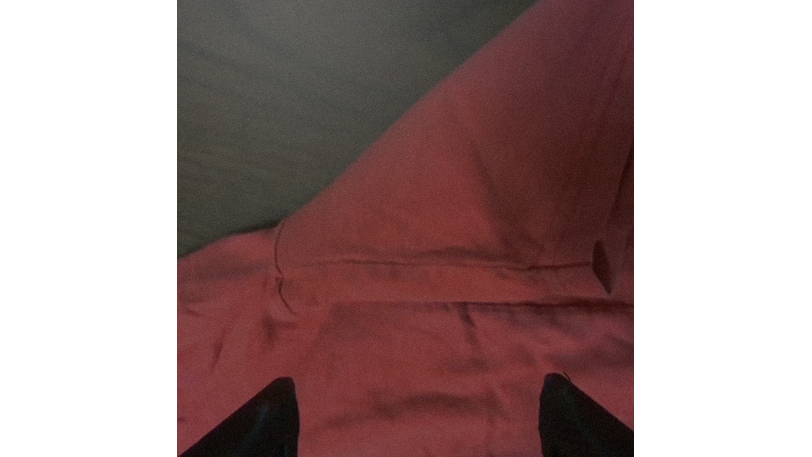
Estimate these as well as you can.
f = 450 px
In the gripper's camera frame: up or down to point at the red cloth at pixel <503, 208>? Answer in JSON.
{"result": "up"}
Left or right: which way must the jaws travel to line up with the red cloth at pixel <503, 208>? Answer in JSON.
{"result": "right"}
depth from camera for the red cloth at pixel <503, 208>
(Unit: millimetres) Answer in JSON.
{"result_mm": 178}
